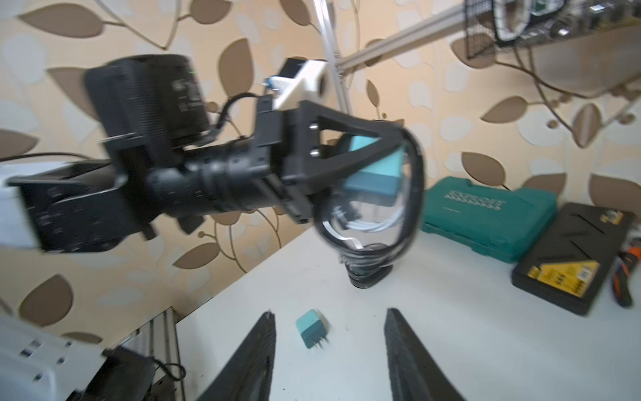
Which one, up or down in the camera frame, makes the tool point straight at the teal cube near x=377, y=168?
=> up
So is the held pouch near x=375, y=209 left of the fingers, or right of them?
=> right
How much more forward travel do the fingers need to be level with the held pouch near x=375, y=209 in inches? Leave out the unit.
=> 3
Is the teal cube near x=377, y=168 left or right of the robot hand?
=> right
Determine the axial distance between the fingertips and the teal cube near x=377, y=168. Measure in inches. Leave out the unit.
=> 4
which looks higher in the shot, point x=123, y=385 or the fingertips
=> the fingertips
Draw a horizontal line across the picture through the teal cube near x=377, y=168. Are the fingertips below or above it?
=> below
